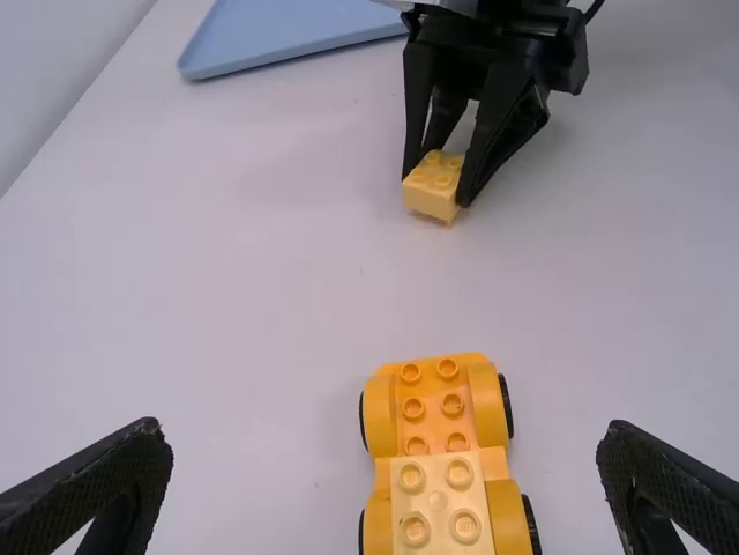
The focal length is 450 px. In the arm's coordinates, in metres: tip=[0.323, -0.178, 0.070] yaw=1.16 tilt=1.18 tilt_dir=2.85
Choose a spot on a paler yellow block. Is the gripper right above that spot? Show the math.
Paler yellow block: pixel (439, 501)
Where the gripper would land: (441, 519)
Error right in the picture ≈ 0.000 m
Error up in the picture ≈ 0.005 m
Picture right, in the arm's axes = (cos(yaw), sin(yaw)) = (cos(1.16), sin(1.16)) = (0.399, 0.917)
Picture up, in the arm's axes = (-sin(yaw), cos(yaw)) = (-0.917, 0.399)
Move = error right · picture right + error up · picture up = 0.000 · (0.399, 0.917) + 0.005 · (-0.917, 0.399) = (-0.005, 0.002) m
Target = tip + move = (0.323, -0.178) + (-0.005, 0.002) = (0.318, -0.176) m
Distance to move = √((-0.005)² + 0.002²) = 0.005 m
Lined up (within 0.02 m)? 0.005 < 0.02, so yes
